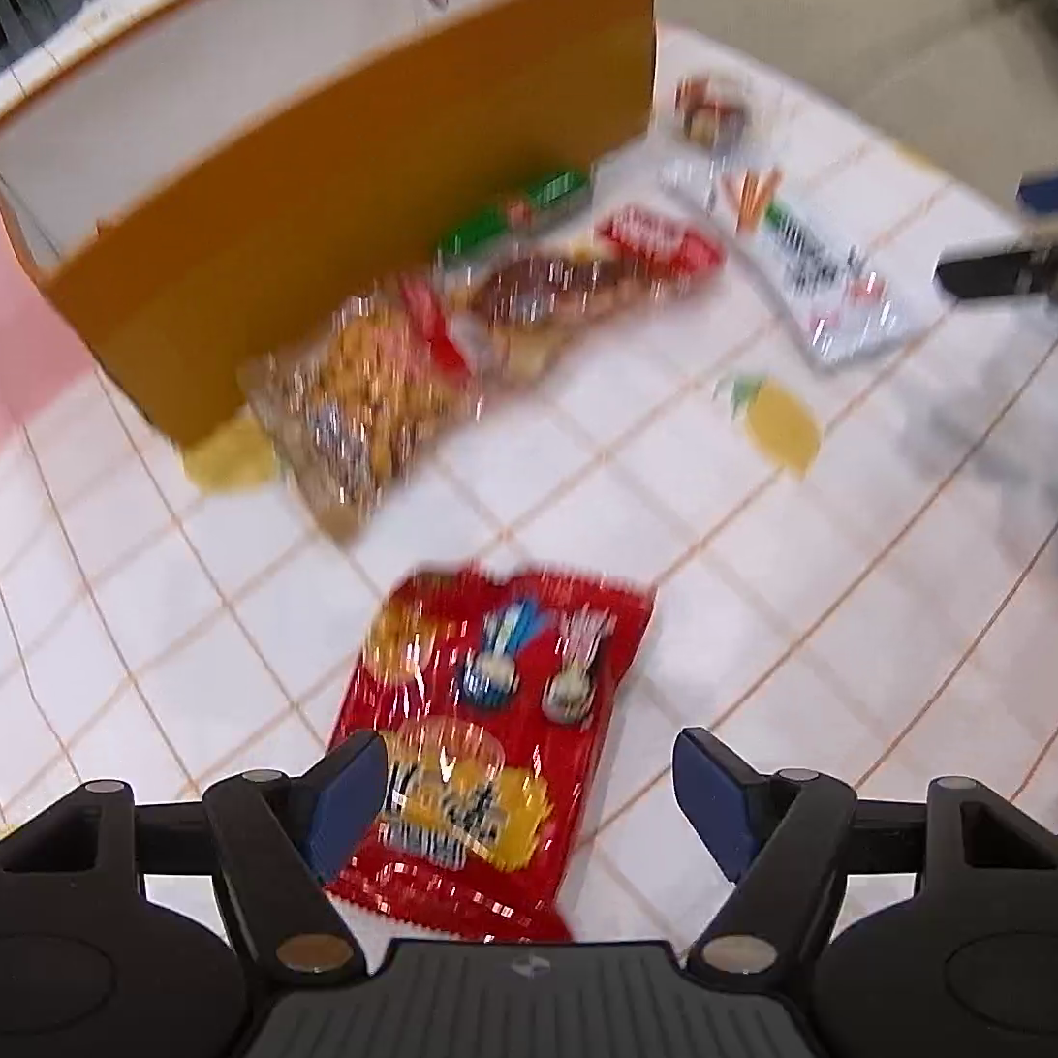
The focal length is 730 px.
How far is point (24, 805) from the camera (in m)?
0.228
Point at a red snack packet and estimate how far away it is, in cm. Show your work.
Location: (485, 683)
Edge pixels: (341, 710), (592, 773)
Size in the image = √((592 - 341)² + (773 - 710)²) = 259 px
Physical size ≈ 7.6 cm
Depth = focal length × physical size / size in the image = 730 × 7.6 / 259 = 21.4 cm
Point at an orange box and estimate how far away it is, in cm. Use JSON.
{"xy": [281, 140], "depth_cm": 20.3}
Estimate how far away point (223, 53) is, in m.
0.316
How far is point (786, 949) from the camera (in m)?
0.060
